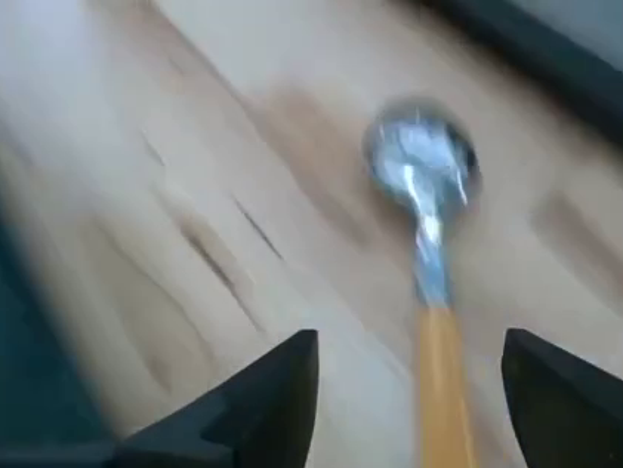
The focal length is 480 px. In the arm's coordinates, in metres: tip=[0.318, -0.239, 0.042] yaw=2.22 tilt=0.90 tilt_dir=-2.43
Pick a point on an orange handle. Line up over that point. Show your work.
Orange handle: at (443, 400)
Going straight down, the gripper lands at: (411, 413)
Gap right in the image ≈ 0.010 m
Gap up in the image ≈ 0.003 m
Image right, in the arm's axes = (cos(yaw), sin(yaw)) = (cos(2.22), sin(2.22)) = (-0.605, 0.797)
Image up, in the arm's axes = (-sin(yaw), cos(yaw)) = (-0.797, -0.605)
Move = gap right * image right + gap up * image up = 0.010 * (-0.605, 0.797) + 0.003 * (-0.797, -0.605) = (-0.008, 0.006) m
Goal = tip + move = (0.318, -0.239) + (-0.008, 0.006) = (0.310, -0.233) m
Distance to move = sqrt((-0.008)^2 + 0.006^2) = 0.010 m
Lined up before the move (within 0.02 m)? 0.010 < 0.02, so yes
